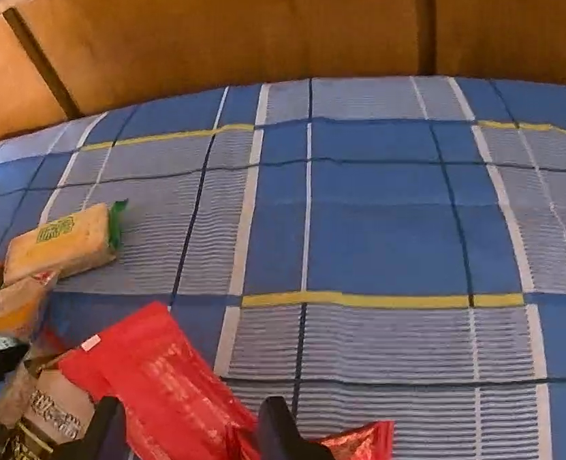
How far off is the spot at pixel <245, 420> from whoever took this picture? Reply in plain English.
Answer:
Approximately 17.5cm.
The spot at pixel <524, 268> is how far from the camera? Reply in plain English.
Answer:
The spot at pixel <524, 268> sits about 22.2cm away.
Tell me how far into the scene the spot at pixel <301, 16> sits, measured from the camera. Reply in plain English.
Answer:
35.1cm or so.
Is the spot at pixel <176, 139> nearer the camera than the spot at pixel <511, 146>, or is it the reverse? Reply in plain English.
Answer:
The spot at pixel <511, 146> is nearer.
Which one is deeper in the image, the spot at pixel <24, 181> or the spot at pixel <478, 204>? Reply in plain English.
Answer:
The more distant is the spot at pixel <24, 181>.
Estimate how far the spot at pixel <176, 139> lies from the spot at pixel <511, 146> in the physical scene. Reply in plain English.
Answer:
Around 27.1cm.
